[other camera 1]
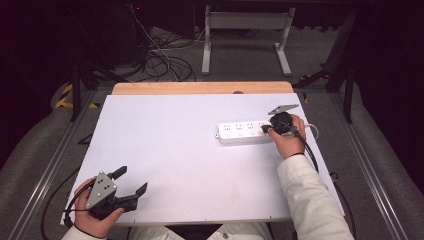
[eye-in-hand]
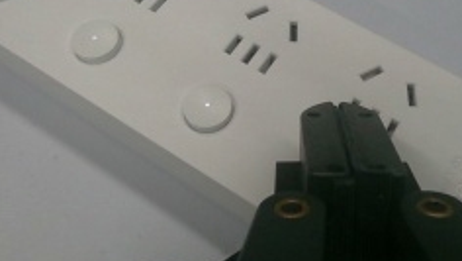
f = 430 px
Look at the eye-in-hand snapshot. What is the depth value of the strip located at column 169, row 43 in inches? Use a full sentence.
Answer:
Along the camera's viewing axis, the strip located at column 169, row 43 is 5.2 inches out.
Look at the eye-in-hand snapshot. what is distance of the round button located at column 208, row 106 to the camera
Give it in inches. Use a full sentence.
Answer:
The distance from the camera to the round button located at column 208, row 106 is 4.8 inches.
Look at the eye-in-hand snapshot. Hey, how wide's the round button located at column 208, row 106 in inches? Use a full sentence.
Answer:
The real-world width of the round button located at column 208, row 106 is close to 0.6 inches.
